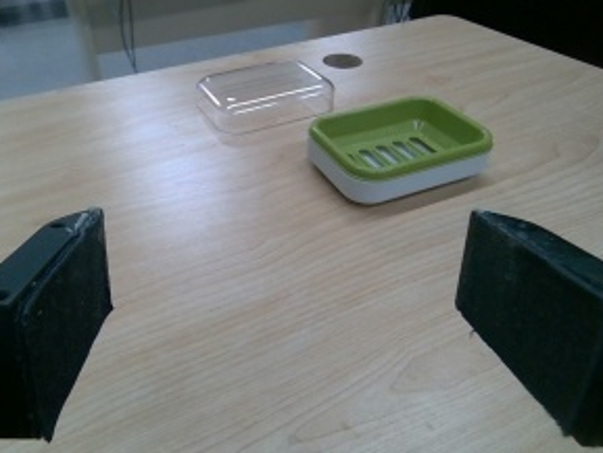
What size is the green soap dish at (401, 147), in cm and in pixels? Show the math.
Actual size ≈ 13.7 cm
Opposite edges: (318, 166), (487, 129)
Size in pixels = √((487 - 318)² + (166 - 129)²) = 173 px
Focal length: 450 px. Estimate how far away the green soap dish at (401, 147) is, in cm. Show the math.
Distance = focal length × actual size / size in pixels = 450 × 13.7 / 173 = 35.6 cm
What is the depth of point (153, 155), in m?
0.41
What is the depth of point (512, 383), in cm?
23.4
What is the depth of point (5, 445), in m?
0.22
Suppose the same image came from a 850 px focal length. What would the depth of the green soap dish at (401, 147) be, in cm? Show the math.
Distance = focal length × actual size / size in pixels = 850 × 13.7 / 173 = 67.3 cm
